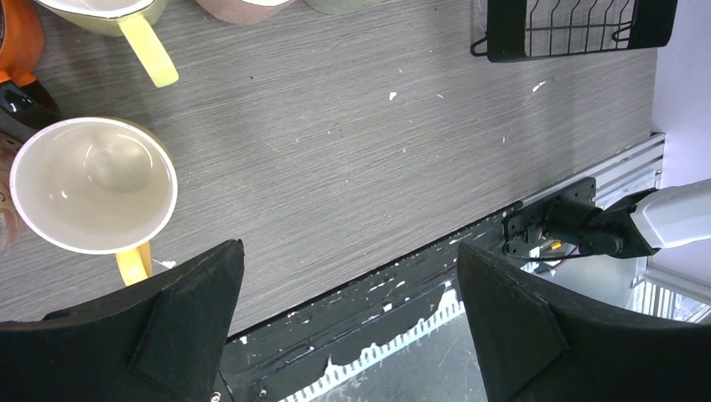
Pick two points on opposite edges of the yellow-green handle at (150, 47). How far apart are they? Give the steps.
Physical size ≈ 1.5 cm
Opposite edges: (137, 56), (160, 42)
Size in the image = √((160 - 137)² + (56 - 42)²) = 27 px
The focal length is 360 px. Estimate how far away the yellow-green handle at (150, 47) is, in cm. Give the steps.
Distance from the camera = focal length · physical size / size in the image = 360 · 1.5 / 27 = 20.0 cm
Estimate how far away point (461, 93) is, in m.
0.433
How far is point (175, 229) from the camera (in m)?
0.328
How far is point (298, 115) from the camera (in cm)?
35.2
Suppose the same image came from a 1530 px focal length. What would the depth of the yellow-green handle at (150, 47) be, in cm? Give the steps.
Distance from the camera = focal length · physical size / size in the image = 1530 · 1.5 / 27 = 85.0 cm
